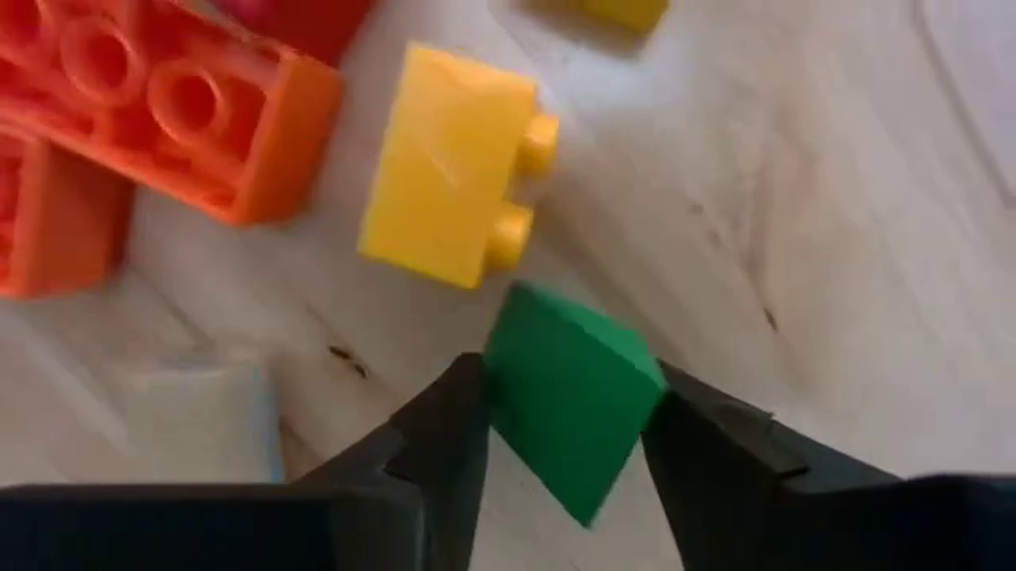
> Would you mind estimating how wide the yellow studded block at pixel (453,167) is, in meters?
0.021 m
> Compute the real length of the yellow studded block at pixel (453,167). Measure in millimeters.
33 mm
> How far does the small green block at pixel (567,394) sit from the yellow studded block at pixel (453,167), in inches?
1.7 in
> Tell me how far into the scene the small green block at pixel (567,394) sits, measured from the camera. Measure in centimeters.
9.3 cm
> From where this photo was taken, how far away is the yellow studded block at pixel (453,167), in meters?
0.079 m
